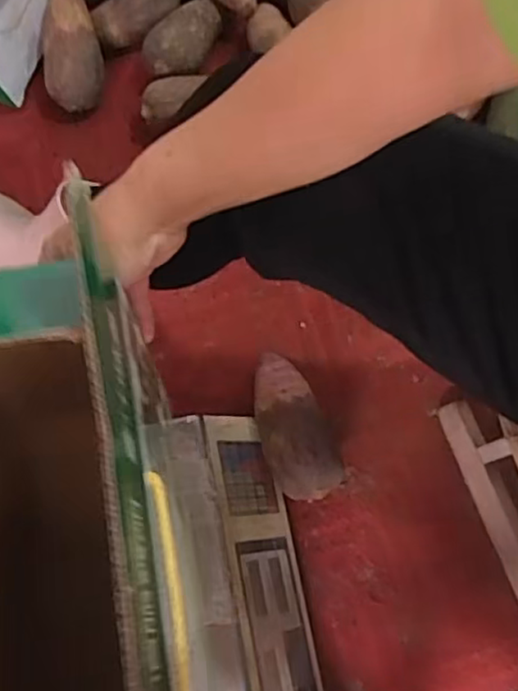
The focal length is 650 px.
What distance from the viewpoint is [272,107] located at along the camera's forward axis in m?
0.325

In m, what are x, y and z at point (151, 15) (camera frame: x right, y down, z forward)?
(-0.146, -0.441, 0.894)

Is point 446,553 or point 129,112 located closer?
point 446,553

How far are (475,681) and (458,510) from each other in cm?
17.2

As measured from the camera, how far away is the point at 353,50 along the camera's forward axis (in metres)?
0.310

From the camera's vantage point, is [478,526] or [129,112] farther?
[129,112]

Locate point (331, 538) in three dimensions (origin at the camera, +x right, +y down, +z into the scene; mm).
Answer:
(79, 211, 701)

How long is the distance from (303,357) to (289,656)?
0.330 meters

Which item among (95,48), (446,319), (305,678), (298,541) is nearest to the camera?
(446,319)

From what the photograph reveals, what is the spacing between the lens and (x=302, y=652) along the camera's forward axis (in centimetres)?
64.6

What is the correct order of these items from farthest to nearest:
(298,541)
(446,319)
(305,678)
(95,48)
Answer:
(95,48), (298,541), (305,678), (446,319)

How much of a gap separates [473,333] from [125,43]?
68.2cm

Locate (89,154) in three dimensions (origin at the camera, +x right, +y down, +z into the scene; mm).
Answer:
(-221, -246, 854)

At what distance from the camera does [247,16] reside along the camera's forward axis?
2.910 feet

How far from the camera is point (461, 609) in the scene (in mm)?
679

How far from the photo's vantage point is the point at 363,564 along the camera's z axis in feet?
2.278

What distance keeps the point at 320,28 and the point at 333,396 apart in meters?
0.497

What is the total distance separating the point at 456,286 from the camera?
46.8cm

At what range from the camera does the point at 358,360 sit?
0.783 meters

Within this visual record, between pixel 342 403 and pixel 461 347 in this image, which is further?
pixel 342 403

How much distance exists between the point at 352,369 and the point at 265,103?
1.610 ft

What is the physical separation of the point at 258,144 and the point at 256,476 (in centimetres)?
42.7

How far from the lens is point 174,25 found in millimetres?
843
